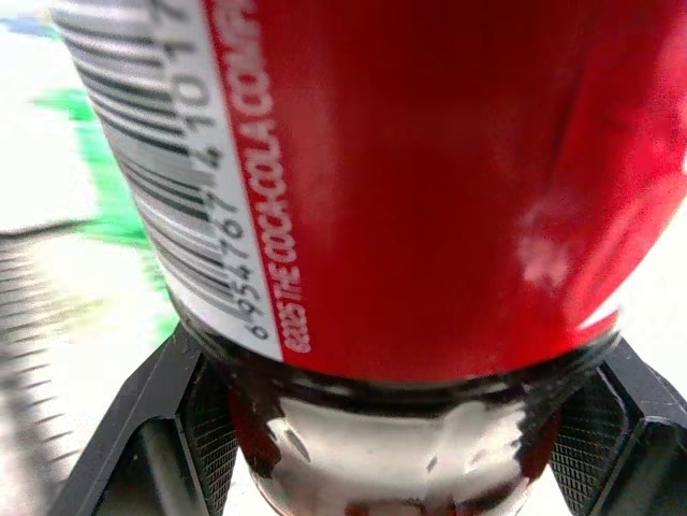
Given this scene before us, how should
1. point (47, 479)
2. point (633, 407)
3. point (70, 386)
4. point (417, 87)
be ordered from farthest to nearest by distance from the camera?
point (70, 386)
point (47, 479)
point (633, 407)
point (417, 87)

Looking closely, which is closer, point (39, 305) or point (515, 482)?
point (515, 482)

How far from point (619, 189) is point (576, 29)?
0.062ft

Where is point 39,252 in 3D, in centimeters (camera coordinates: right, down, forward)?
(-23.1, -0.6, 31.9)

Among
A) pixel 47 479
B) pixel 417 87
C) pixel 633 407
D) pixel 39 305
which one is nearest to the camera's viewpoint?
pixel 417 87

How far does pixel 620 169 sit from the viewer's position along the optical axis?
0.044 meters

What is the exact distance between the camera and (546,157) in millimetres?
41

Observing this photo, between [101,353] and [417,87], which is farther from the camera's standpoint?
[101,353]

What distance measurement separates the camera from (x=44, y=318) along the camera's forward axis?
10.51 inches

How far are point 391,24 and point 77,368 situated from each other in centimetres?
27.1

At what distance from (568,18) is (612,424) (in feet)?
0.182

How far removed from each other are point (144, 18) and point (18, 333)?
0.288m

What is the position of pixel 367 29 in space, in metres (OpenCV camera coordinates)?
(0.002, -0.019, 0.034)

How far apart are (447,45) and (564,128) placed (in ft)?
0.046

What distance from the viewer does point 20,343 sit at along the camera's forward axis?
9.78 inches

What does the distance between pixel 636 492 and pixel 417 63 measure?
65mm

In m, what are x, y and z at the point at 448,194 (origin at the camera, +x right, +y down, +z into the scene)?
(0.010, -0.006, 0.041)

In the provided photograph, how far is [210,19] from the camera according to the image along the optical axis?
3.7 cm

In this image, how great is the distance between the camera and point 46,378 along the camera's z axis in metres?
0.231

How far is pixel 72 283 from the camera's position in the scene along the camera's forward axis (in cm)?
29.7

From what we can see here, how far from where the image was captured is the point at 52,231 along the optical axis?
13.29 inches

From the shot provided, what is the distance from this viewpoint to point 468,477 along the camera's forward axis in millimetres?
60

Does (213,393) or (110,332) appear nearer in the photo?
(213,393)
